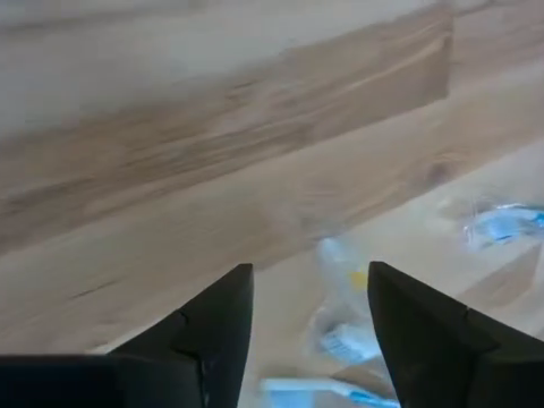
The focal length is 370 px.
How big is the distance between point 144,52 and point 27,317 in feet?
0.270

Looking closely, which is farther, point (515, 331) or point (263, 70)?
point (263, 70)

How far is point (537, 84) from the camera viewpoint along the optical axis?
185mm

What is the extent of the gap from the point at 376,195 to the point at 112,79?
0.361ft

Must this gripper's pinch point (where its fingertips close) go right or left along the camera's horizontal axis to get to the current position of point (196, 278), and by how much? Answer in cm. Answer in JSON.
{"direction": "left", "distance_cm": 3.9}

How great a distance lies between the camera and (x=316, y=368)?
0.184 m

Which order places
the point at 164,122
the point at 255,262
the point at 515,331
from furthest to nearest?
the point at 255,262 > the point at 164,122 > the point at 515,331

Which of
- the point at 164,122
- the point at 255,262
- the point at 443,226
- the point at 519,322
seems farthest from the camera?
the point at 519,322

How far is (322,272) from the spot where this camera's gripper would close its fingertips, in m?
0.052

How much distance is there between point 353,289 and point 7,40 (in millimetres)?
154

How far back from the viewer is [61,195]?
0.326 feet

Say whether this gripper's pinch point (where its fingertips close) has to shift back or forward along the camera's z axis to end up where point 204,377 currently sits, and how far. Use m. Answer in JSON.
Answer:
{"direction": "back", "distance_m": 0.050}

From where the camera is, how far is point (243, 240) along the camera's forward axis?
0.133 meters

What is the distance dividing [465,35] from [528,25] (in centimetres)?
4.4

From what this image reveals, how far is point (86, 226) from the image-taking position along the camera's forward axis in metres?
0.105

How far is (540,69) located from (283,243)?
160mm

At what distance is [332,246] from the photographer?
0.512 feet

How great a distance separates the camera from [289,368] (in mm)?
173

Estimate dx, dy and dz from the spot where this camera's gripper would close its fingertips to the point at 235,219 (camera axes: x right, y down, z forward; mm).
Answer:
(-26, -15, 19)

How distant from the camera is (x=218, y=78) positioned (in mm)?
108

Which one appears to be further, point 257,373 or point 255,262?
point 257,373

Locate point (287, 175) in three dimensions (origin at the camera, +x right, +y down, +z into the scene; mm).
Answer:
(6, -10, 132)

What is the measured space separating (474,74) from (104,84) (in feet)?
0.490

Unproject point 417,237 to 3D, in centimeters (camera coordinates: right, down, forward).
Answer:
(7.4, 1.7, 18.3)

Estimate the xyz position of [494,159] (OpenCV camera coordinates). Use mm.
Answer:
(119, -24, 191)

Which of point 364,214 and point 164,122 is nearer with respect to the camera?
point 164,122

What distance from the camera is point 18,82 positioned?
86mm
